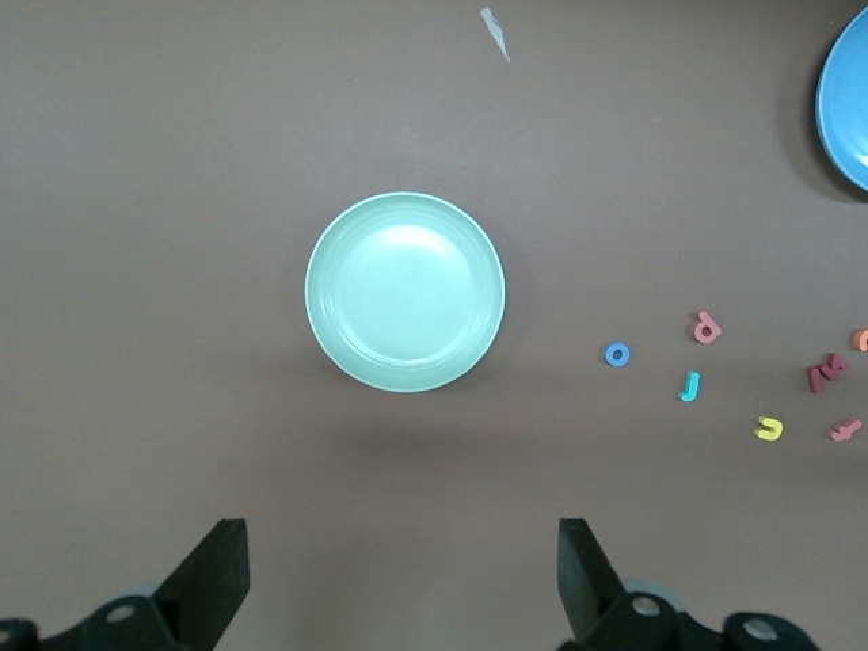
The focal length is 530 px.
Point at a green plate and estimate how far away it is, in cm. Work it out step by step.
Pixel: (406, 292)
Endpoints: (304, 292), (505, 292)
Size in pixels = 505 − 304 = 201 px
Actual size ≈ 19.8 cm
Depth = focal length × actual size ÷ size in pixels = 530 × 19.8 ÷ 201 = 52.2 cm
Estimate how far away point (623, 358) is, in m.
0.555
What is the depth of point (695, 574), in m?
0.596
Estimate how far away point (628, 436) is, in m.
0.570
